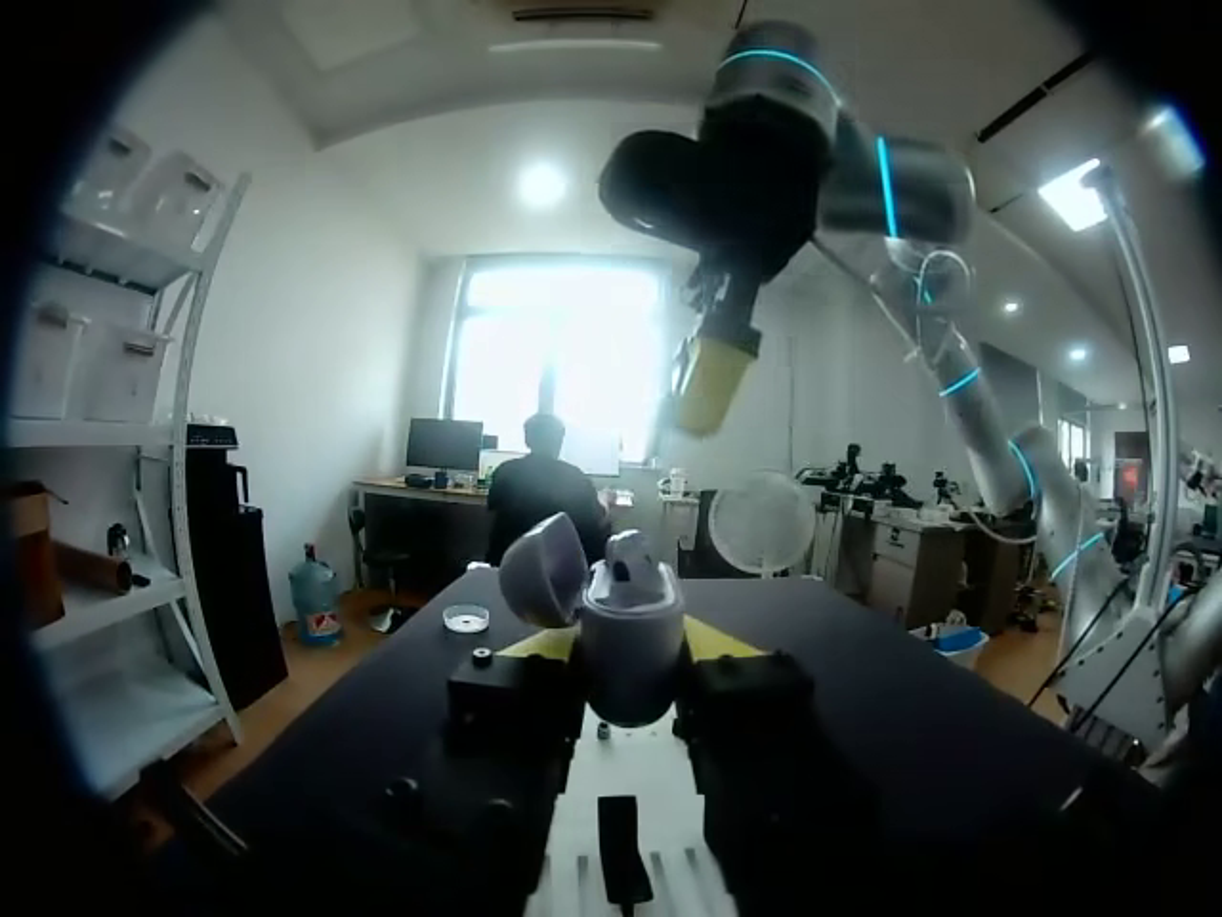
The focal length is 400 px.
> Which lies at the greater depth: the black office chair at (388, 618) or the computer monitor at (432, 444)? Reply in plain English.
The more distant is the computer monitor.
